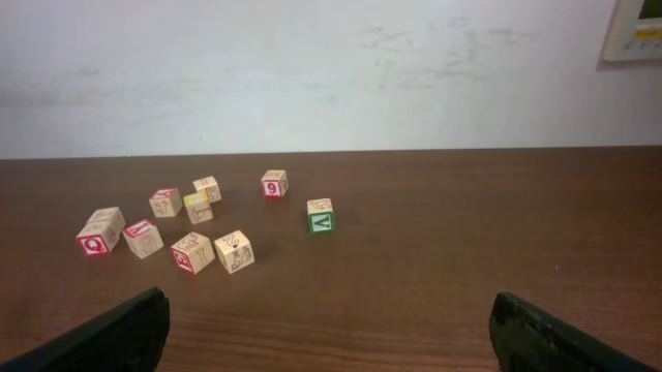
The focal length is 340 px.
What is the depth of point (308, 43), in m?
0.550
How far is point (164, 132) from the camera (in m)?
0.667
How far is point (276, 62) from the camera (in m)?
0.571
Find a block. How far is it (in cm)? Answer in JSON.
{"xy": [233, 247], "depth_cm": 35.4}
